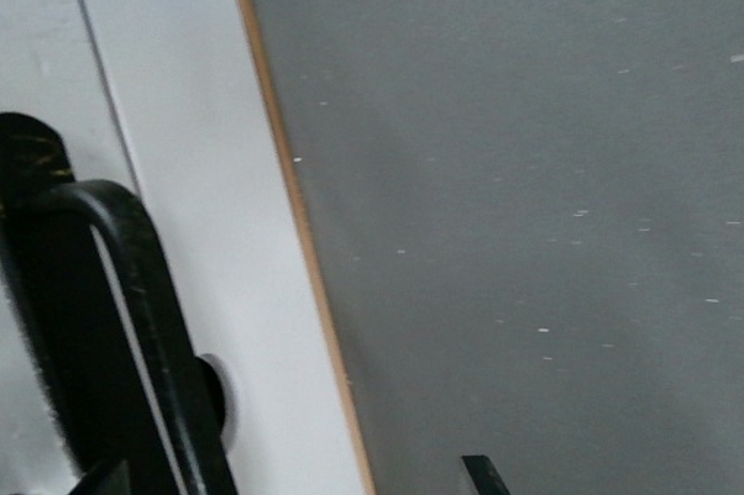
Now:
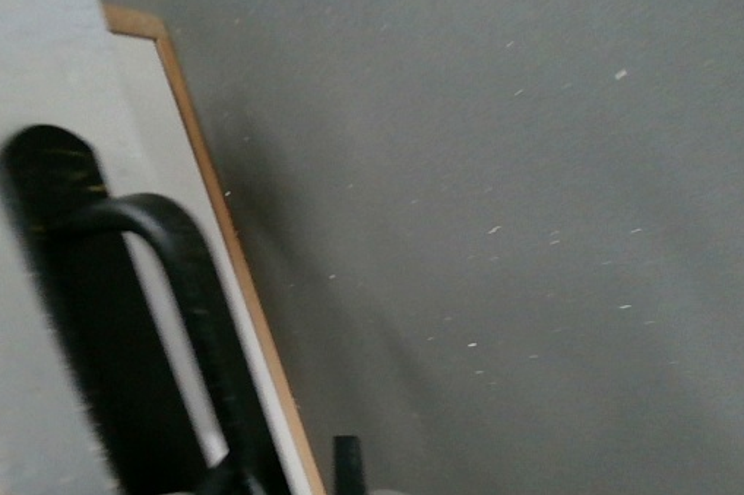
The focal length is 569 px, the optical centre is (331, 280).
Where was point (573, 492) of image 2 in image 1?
[628, 488]
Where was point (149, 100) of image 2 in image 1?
[231, 54]
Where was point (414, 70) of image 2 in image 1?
[511, 44]
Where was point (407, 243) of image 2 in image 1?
[482, 223]
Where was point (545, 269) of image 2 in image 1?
[627, 259]
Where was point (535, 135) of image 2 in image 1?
[633, 120]
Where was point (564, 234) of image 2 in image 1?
[652, 225]
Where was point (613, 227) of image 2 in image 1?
[705, 220]
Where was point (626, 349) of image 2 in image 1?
[702, 347]
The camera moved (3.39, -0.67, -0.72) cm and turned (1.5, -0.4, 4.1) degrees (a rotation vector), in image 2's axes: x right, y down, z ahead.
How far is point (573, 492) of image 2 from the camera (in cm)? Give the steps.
In image 1: (628, 488)
Lens distortion: small
Without the rotation = (628, 488) rotated by (-1.5, 0.4, -4.1) degrees = (651, 484)
Disparity in x = 651 - 573 = 78 px
Pixels from centre = 651 - 331 = 320 px
Depth = (focal length × move right - pixels from centre × move ahead) / disparity = (569 × 3.39 - 320 × (-0.72)) / 78 = (1928.91 - (-230.4)) / 78 = 2159.31 / 78 = 27.7 cm
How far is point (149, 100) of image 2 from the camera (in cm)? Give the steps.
In image 1: (231, 54)
Lens distortion: small
Without the rotation = (231, 54) rotated by (-1.5, 0.4, -4.1) degrees = (221, 79)
Disparity in x = 221 - 149 = 72 px
Pixels from centre = 221 - 331 = -110 px
Depth = (focal length × move right - pixels from centre × move ahead) / disparity = (569 × 3.39 - (-110) × (-0.72)) / 72 = (1928.91 - 79.2) / 72 = 1849.71 / 72 = 25.7 cm
